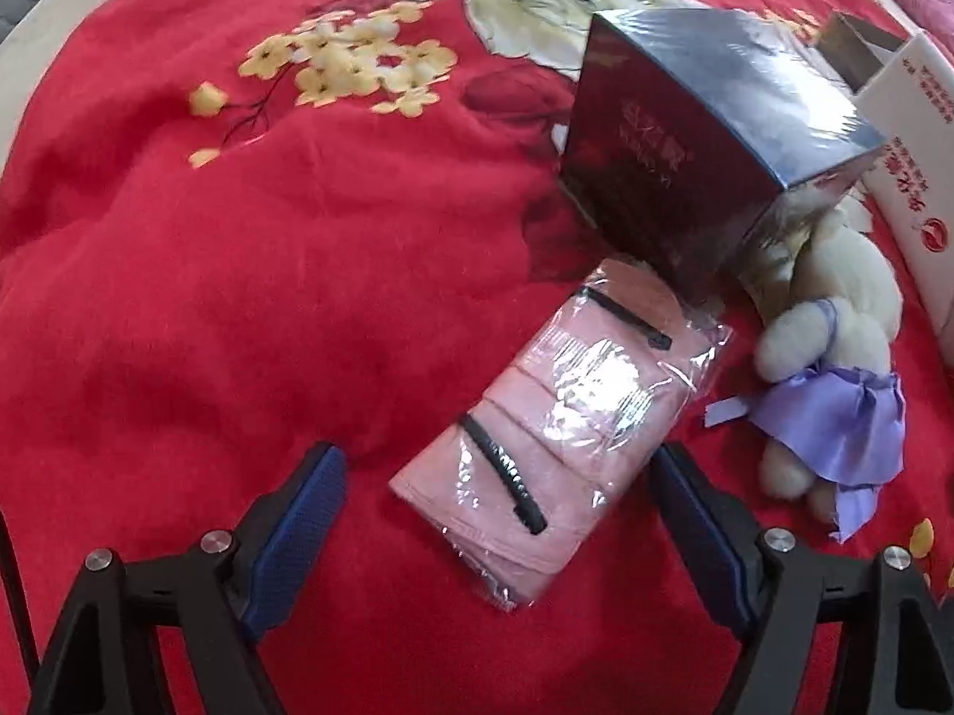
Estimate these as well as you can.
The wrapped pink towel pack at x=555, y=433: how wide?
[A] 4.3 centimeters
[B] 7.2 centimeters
[A]
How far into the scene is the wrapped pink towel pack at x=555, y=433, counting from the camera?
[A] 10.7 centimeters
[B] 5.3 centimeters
[A]
